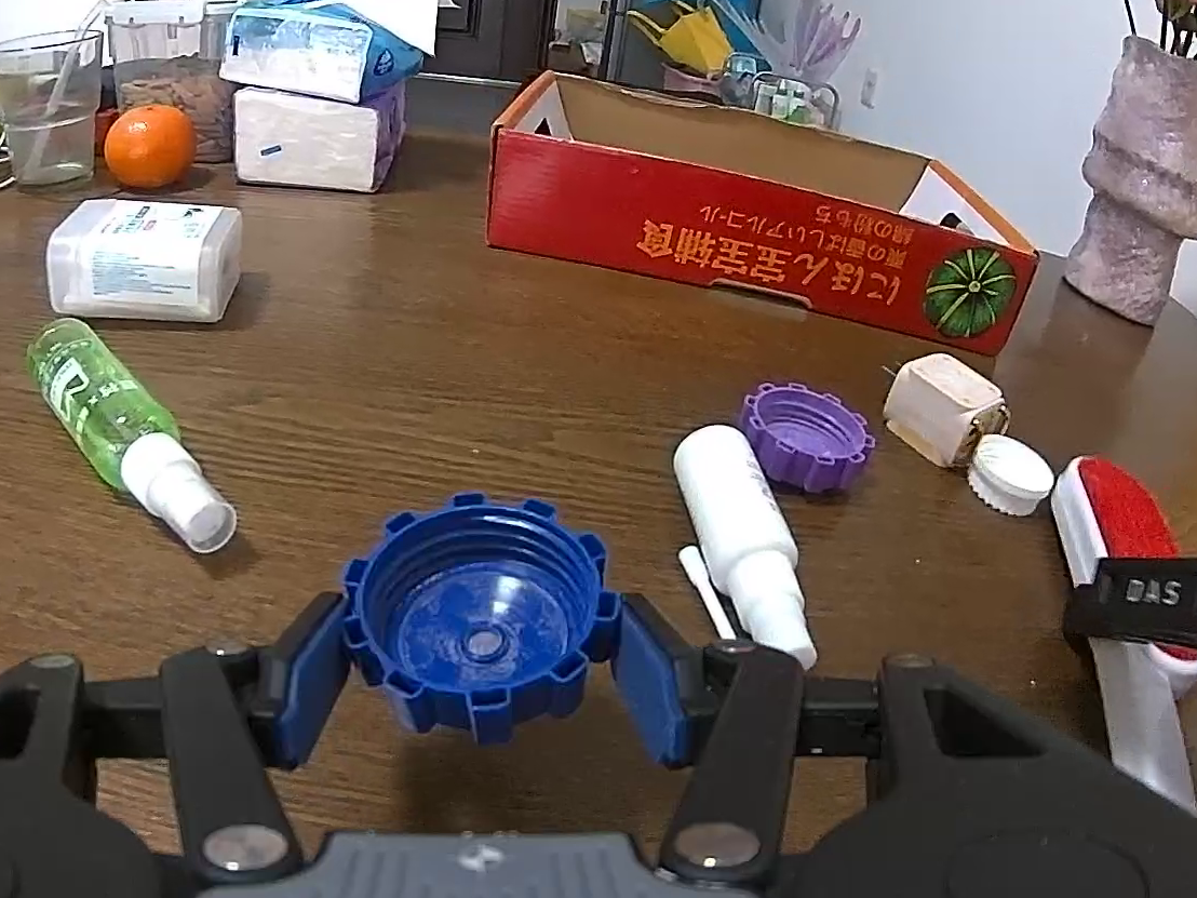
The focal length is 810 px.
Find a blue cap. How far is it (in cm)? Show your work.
Location: (480, 625)
Edges: (353, 660), (605, 578)
Size in the image = √((605 − 353)² + (660 − 578)²) = 265 px
Real size ≈ 4.8 cm
Depth = focal length × real size ÷ size in the image = 810 × 4.8 ÷ 265 = 14.7 cm
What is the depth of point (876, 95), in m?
1.699
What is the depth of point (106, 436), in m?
0.245
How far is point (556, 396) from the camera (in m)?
0.339
